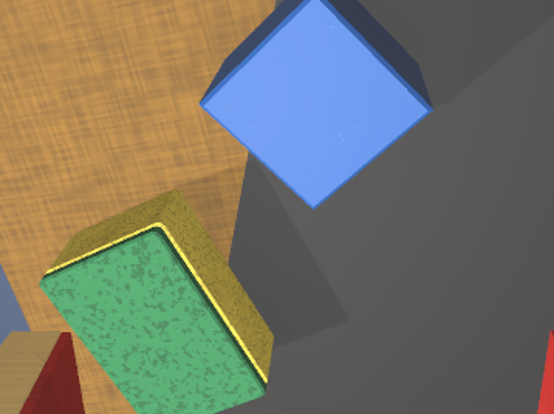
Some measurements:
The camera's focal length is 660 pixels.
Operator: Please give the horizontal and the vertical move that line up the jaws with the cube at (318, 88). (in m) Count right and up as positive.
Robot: (+0.003, +0.015)
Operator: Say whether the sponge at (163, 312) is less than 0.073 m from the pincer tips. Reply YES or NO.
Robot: NO
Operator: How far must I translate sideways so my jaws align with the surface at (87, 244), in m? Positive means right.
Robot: -0.097
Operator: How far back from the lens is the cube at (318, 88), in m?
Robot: 0.221
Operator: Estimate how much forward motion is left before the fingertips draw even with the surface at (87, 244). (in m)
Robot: 0.159
